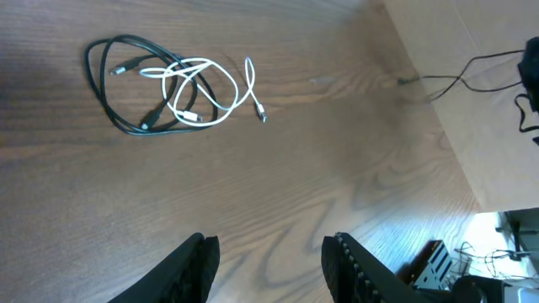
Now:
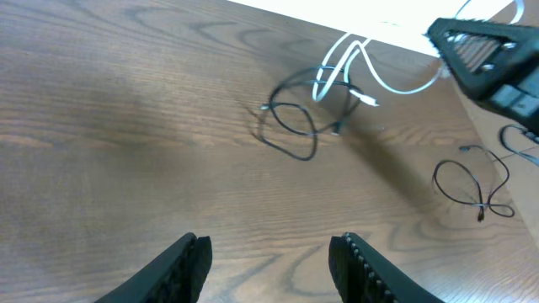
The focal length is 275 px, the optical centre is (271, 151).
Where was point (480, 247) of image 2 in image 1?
[424, 184]
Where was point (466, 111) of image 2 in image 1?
[405, 47]
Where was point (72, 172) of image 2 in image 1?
out of view
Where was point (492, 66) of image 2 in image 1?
moved
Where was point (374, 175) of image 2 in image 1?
[331, 134]
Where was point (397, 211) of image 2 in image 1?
[357, 168]
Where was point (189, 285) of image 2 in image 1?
on the gripper
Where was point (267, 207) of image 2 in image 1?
[225, 201]
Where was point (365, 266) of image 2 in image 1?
on the gripper
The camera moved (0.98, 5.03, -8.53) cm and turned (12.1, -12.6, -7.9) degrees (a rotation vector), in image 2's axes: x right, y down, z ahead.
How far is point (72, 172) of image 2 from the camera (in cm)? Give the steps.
In image 1: out of view, so can't triangulate
Depth by eye: about 33.3 cm
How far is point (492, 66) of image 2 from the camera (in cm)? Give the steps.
In image 1: it moved, so can't triangulate
Depth by eye: about 23.6 cm
